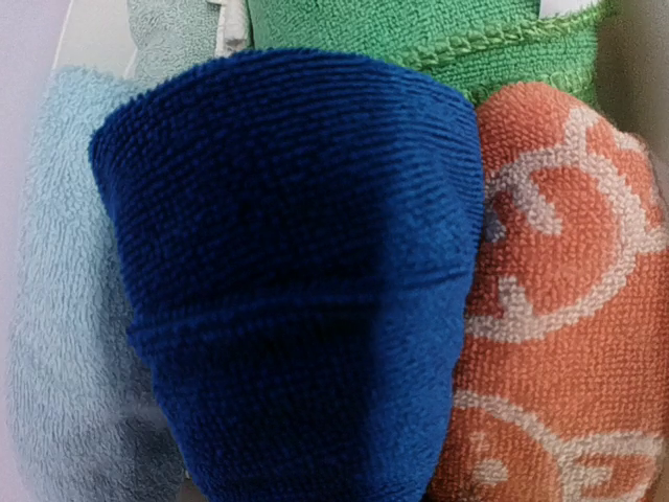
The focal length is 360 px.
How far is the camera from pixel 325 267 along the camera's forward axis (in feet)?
0.159

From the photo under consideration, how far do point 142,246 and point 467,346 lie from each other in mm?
59

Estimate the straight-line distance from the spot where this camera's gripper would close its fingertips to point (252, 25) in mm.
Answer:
136

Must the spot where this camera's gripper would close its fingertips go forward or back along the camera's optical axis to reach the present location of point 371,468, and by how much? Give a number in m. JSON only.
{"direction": "back", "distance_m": 0.043}

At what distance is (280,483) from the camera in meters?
0.049

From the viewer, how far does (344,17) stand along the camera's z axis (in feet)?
0.219

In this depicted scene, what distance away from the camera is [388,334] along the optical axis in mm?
50

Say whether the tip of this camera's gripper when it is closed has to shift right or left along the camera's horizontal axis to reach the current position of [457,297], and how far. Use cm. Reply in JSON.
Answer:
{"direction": "right", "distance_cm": 1.9}

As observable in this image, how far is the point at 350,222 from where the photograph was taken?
48 millimetres

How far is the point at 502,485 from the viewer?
0.054 meters

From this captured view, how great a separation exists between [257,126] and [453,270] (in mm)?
36

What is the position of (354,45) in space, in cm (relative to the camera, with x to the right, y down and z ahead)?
(0.6, -4.5, 6.9)

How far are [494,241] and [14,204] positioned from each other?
25.3cm

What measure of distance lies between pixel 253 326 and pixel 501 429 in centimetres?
5.0

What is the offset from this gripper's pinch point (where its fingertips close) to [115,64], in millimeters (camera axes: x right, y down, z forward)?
(-131, -169, 81)

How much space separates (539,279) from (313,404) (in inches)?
1.70

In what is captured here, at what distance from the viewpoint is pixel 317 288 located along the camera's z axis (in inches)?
1.90

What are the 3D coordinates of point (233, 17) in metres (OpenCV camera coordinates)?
(-0.033, -0.084, 0.106)

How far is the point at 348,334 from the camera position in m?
0.049

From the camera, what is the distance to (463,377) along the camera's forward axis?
62 mm

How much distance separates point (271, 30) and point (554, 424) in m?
0.113

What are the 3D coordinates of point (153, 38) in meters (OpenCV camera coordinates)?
(-0.082, -0.101, 0.136)
